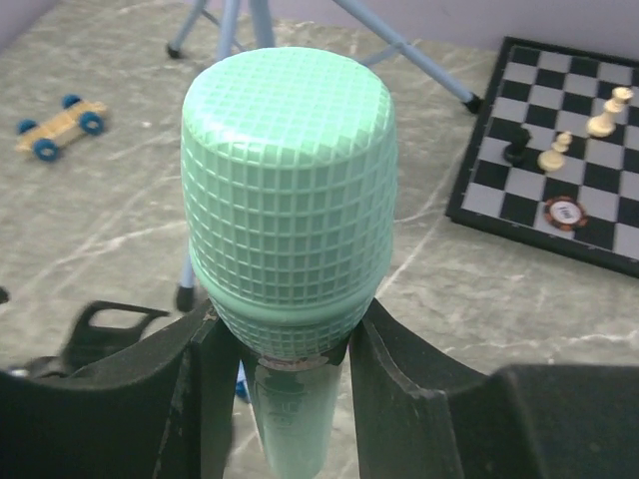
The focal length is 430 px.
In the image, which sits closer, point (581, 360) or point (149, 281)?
point (581, 360)

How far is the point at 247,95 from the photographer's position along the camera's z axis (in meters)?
0.073

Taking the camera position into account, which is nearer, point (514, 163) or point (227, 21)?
point (227, 21)

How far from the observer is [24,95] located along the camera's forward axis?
24.31 inches

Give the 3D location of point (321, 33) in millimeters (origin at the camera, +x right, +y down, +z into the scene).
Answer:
(3, -312, 652)

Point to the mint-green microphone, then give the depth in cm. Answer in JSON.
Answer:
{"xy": [288, 201], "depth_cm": 7.0}

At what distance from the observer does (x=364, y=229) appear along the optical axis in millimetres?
81

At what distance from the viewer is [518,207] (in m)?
0.446

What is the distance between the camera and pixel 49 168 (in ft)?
1.770

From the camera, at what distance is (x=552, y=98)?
52.4cm

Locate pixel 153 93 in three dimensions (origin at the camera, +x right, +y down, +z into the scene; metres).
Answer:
(-0.235, -0.206, 0.603)

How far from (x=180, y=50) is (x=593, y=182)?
0.583 metres

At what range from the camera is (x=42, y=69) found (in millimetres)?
648

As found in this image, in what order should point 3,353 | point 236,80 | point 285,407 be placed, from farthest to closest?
point 3,353 → point 285,407 → point 236,80

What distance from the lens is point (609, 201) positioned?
1.454 feet

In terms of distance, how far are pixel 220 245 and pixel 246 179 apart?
1.7cm

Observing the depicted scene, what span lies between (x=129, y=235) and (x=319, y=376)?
421mm

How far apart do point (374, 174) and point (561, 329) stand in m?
0.397
